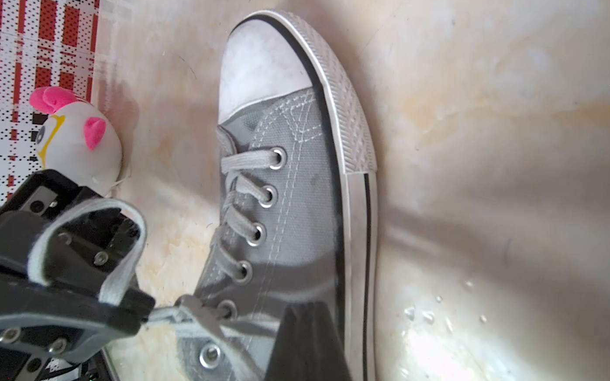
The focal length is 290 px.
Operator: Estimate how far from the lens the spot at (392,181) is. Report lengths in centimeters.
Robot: approximately 13.6 centimeters
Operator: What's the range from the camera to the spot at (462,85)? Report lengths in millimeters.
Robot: approximately 114 millimeters
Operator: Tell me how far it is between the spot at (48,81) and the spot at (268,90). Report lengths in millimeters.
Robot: approximately 643 millimeters
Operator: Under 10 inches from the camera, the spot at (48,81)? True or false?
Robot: false
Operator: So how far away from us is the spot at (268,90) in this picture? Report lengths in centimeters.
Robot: approximately 13.3 centimeters
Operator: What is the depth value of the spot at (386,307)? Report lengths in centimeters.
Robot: approximately 14.2 centimeters
